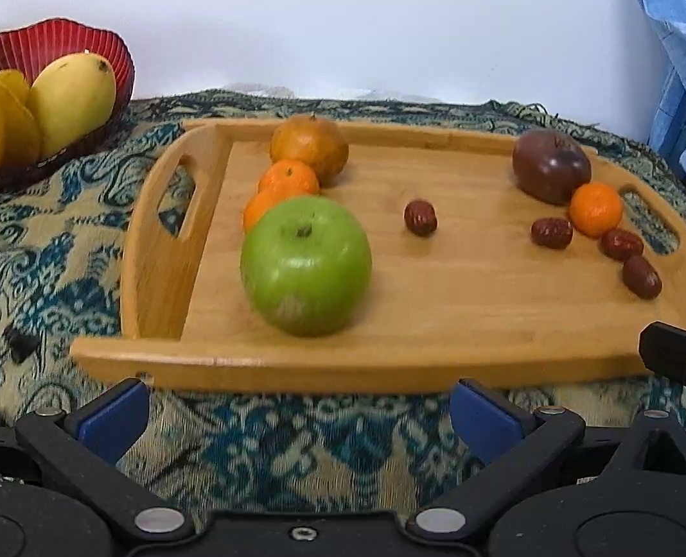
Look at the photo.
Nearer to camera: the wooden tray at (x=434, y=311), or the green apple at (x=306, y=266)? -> The green apple
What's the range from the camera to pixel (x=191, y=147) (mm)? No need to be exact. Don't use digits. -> Three hundred nine millimetres
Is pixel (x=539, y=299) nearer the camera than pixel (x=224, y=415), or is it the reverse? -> Pixel (x=224, y=415)
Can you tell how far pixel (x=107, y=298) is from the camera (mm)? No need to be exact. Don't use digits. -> Two hundred thirty-four millimetres
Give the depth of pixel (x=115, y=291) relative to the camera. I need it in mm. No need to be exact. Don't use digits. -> Two hundred thirty-eight millimetres
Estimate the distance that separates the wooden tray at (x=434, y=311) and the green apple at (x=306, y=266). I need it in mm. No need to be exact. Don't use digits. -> Eighty-three millimetres
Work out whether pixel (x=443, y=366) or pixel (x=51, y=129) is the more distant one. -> Pixel (x=51, y=129)
